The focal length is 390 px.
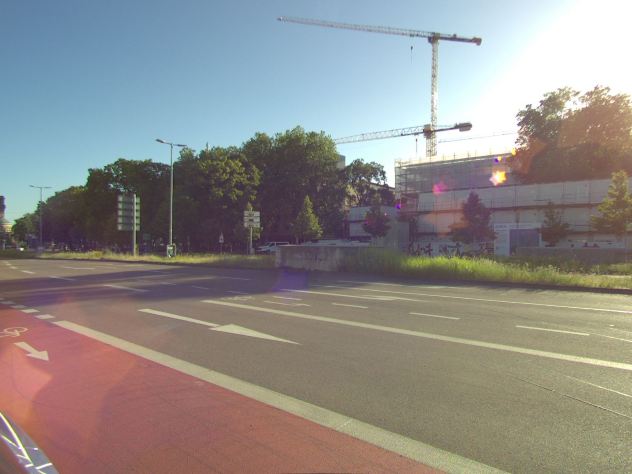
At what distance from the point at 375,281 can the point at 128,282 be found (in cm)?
935

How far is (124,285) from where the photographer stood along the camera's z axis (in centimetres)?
1416

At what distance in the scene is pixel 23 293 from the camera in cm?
1226

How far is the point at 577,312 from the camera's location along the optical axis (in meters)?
7.52

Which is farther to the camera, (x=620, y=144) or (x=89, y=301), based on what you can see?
(x=620, y=144)

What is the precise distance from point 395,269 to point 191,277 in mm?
8455

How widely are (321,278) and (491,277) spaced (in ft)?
19.9

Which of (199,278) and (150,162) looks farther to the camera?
(150,162)

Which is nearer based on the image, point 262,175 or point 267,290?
point 267,290

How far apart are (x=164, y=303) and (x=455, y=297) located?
720cm

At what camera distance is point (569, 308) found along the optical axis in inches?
310

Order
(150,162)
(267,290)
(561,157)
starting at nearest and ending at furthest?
1. (267,290)
2. (561,157)
3. (150,162)

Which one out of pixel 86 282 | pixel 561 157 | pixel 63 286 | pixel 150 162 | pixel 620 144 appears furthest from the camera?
pixel 150 162

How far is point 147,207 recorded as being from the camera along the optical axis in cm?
7755

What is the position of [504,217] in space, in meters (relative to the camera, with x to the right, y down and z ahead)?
(22.64, -2.30, 46.76)

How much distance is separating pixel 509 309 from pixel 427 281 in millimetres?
5326

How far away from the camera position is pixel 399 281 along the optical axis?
1359cm

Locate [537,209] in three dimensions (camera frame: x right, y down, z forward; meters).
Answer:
(25.22, -3.05, 44.30)

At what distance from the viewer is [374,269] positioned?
15.4 meters

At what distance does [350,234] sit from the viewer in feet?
243

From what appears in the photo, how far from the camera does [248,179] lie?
68.1 metres

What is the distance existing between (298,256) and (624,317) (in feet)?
41.8

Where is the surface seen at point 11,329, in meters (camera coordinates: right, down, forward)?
(-5.35, 1.58, 7.06)
